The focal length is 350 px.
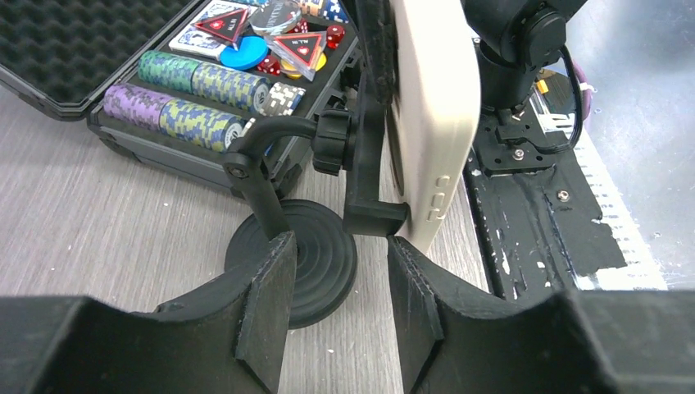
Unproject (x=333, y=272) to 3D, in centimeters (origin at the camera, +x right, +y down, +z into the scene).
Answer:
(-1.1, 6.1, 29.0)

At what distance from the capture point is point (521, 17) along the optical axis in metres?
0.269

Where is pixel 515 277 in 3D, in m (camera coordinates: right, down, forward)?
(0.138, 0.066, 0.289)

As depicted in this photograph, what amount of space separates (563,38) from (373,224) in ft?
0.854

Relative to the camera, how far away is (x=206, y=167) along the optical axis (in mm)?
305

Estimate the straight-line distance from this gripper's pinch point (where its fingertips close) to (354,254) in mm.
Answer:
157

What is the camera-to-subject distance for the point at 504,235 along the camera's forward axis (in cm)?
31.0

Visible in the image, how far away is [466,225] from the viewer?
0.318 metres

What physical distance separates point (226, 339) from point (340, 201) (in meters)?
0.275

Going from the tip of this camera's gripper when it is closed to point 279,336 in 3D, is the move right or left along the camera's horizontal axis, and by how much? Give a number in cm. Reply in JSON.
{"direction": "left", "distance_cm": 1.9}

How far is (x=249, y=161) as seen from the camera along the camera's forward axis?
0.188m

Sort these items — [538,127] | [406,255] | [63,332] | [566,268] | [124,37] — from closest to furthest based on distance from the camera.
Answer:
[63,332] < [406,255] < [566,268] < [538,127] < [124,37]

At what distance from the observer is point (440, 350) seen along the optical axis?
6.7 cm

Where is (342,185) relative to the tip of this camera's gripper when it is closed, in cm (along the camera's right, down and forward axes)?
(-0.1, -3.1, 19.7)

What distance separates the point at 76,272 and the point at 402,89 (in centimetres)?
34.3

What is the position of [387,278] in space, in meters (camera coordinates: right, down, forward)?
(0.033, 0.067, 0.296)

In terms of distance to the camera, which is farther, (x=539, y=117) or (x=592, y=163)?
(x=539, y=117)

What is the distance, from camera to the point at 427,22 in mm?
77

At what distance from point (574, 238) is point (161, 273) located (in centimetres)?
35.9

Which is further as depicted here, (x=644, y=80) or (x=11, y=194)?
(x=644, y=80)

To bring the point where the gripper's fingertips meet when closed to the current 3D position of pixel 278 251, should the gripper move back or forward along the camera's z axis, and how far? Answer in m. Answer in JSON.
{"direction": "back", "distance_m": 0.030}

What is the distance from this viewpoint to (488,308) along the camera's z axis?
0.071 meters

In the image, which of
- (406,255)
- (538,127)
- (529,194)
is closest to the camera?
(406,255)

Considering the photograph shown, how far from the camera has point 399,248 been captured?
0.405ft

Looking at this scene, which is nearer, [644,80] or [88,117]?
[88,117]

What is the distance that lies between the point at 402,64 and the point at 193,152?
0.258 meters

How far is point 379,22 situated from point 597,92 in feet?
1.311
